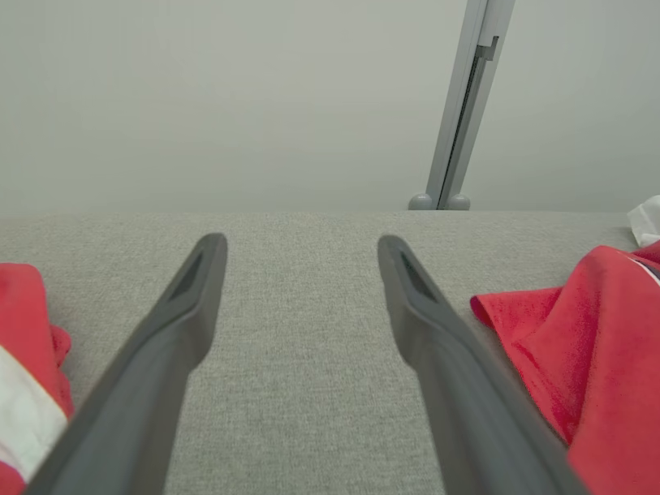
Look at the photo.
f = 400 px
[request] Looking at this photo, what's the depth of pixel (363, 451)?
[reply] 18.5cm
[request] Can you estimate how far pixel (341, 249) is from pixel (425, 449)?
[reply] 17.2cm
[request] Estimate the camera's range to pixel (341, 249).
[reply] 33.0cm
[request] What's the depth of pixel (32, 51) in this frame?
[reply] 52.5cm
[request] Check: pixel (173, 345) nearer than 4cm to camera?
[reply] no
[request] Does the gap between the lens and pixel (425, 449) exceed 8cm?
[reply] yes
